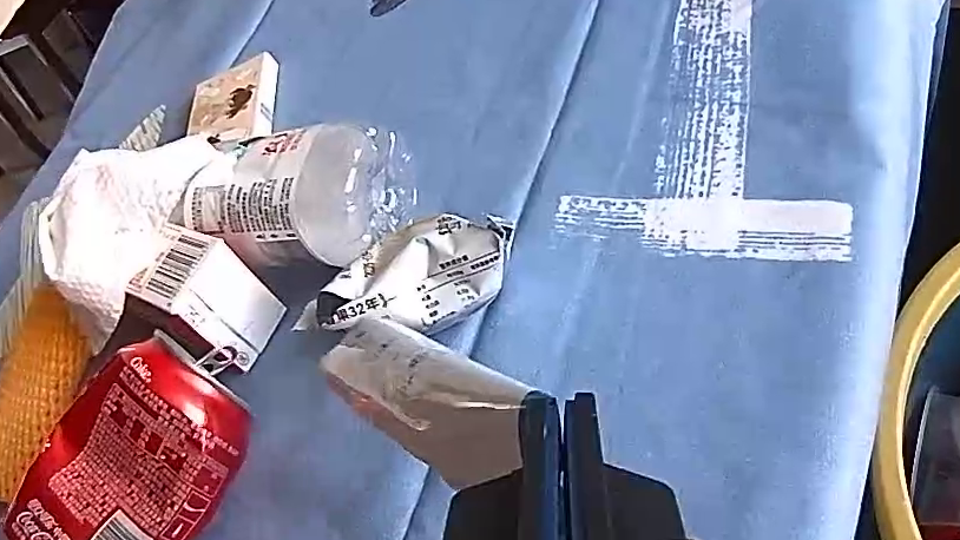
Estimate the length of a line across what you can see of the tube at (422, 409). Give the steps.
True size ≈ 2.5 cm
Opposite edges: (404, 448), (451, 350)
Apparent size = √((451 − 404)² + (448 − 350)²) = 109 px
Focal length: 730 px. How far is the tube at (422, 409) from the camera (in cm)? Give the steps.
Distance = focal length × true size / apparent size = 730 × 2.5 / 109 = 16.7 cm
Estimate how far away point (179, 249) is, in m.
0.28
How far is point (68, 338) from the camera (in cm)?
31.8
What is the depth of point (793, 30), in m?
0.32
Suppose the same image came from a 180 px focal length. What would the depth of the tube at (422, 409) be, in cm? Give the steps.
Distance = focal length × true size / apparent size = 180 × 2.5 / 109 = 4.1 cm
